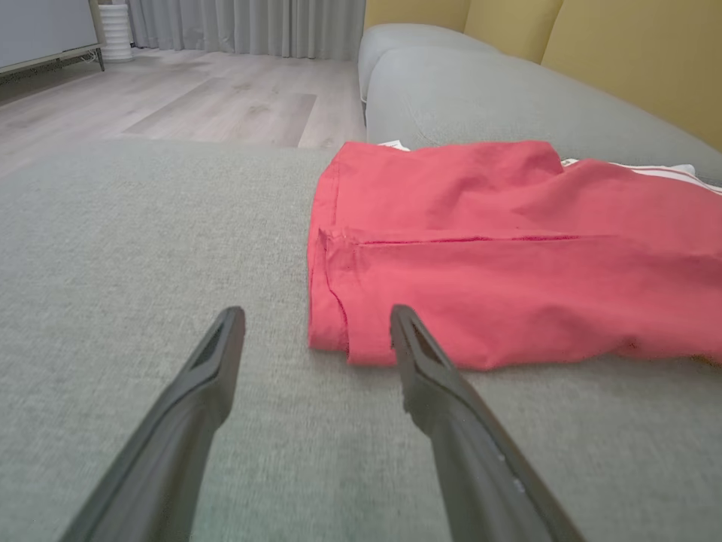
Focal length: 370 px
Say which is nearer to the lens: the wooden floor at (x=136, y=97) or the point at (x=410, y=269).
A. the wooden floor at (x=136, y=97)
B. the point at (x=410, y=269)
B. the point at (x=410, y=269)
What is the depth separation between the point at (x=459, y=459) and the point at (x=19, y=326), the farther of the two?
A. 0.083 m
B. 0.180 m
A. 0.083 m
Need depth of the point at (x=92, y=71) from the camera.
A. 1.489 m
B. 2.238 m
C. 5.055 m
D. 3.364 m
B. 2.238 m
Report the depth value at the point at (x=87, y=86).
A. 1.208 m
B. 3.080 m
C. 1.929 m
C. 1.929 m
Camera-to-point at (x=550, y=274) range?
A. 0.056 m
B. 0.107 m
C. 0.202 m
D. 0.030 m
C. 0.202 m
